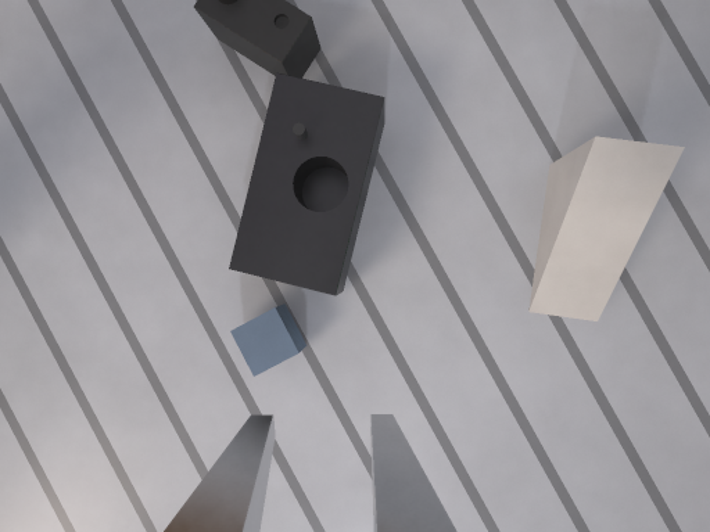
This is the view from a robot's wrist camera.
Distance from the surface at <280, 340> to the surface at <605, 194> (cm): 20.3
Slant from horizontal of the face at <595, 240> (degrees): 38
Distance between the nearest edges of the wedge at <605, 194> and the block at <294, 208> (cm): 11.1
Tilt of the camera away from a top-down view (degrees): 3
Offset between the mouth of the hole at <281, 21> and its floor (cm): 0.3
